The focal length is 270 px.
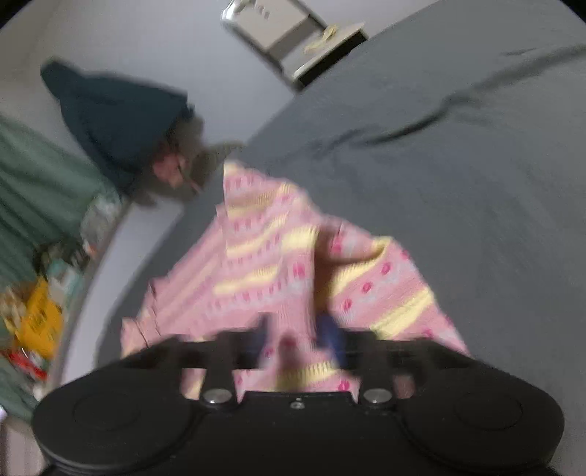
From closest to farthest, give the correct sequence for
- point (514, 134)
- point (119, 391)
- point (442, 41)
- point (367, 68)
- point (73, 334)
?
1. point (119, 391)
2. point (514, 134)
3. point (442, 41)
4. point (367, 68)
5. point (73, 334)

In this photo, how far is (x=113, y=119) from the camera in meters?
0.930

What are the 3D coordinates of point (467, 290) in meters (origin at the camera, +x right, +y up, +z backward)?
(0.078, -0.017, -0.108)

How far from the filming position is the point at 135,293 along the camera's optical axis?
0.543 m

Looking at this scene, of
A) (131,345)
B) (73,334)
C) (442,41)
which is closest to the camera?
(442,41)

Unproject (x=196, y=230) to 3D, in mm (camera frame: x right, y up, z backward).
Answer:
(-166, 37, -415)

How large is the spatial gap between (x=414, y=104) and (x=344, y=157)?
0.268ft

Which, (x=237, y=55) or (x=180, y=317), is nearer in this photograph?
(x=180, y=317)

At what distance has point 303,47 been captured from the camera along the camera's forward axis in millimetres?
1167

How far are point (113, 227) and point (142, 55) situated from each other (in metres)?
0.990

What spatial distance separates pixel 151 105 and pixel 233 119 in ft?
1.769

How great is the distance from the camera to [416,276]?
13.0 cm

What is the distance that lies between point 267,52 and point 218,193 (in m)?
1.174

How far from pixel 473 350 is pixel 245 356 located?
92 mm

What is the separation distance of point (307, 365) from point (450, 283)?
80 millimetres

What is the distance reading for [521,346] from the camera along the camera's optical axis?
0.254ft

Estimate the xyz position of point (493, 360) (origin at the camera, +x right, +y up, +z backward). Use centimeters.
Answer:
(7.9, -4.4, -8.4)

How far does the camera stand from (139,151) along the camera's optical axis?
1068 mm

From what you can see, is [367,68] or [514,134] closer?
[514,134]

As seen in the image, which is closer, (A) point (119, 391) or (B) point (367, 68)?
(A) point (119, 391)

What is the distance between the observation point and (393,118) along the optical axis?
207mm

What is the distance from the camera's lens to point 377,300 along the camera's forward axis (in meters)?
0.138

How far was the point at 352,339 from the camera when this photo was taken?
9.1 centimetres
